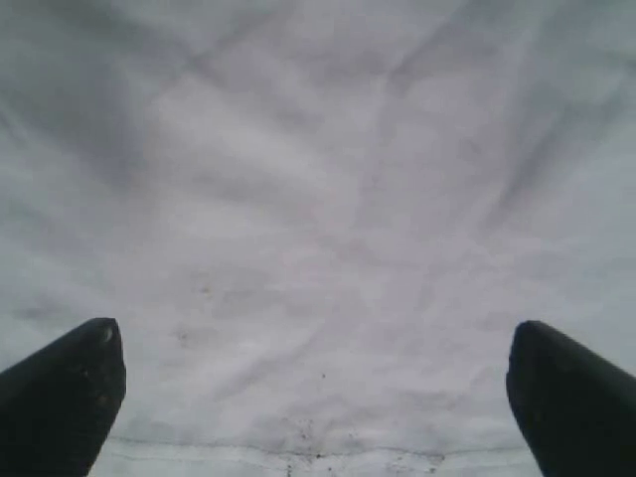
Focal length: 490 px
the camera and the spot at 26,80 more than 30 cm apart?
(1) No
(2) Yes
1
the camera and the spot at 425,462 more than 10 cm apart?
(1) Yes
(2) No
1
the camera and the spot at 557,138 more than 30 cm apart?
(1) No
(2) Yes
1
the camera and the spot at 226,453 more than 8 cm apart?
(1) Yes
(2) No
1
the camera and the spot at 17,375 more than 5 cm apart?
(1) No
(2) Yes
2
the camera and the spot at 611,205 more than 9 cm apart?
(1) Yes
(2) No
1
